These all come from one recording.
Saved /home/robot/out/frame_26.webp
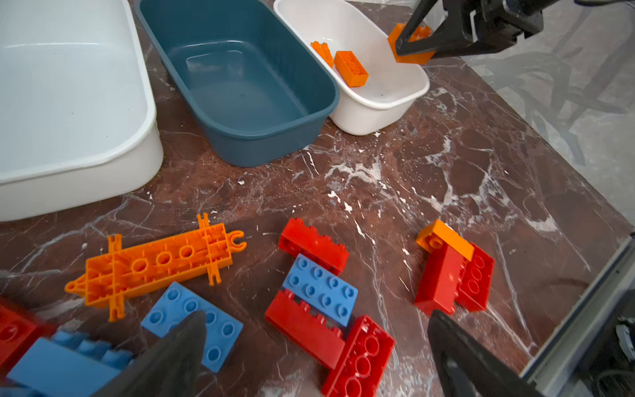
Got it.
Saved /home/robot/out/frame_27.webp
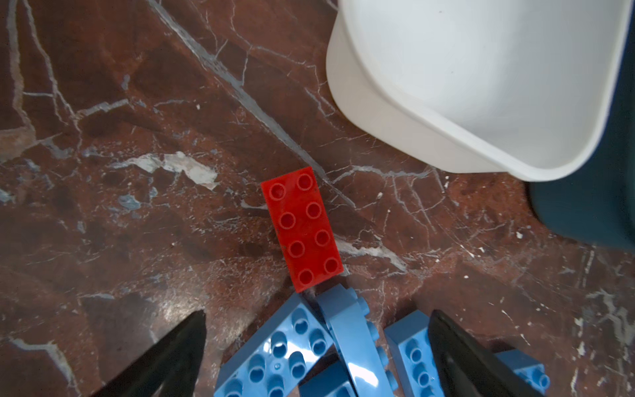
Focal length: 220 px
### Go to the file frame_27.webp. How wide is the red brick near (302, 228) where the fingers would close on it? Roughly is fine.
About 3 cm, judging by the image.

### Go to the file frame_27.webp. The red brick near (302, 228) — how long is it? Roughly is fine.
Probably 6 cm.

